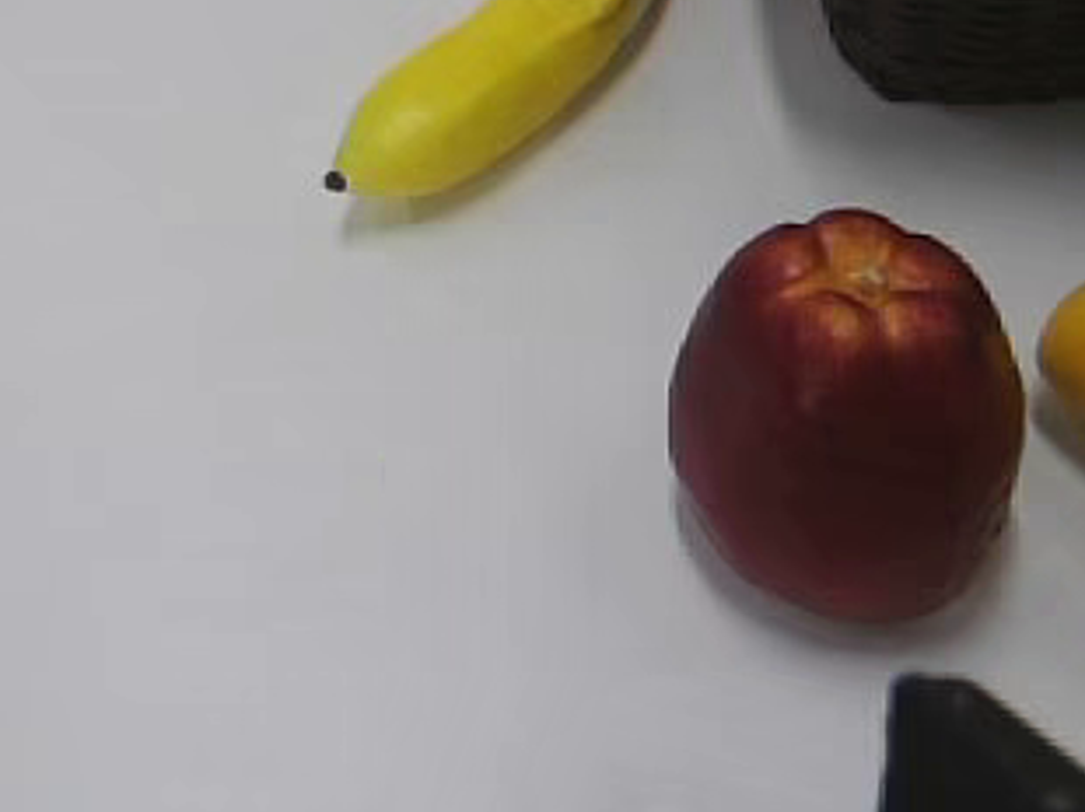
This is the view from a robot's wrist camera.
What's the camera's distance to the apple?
around 12.6 in
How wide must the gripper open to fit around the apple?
around 2.7 in
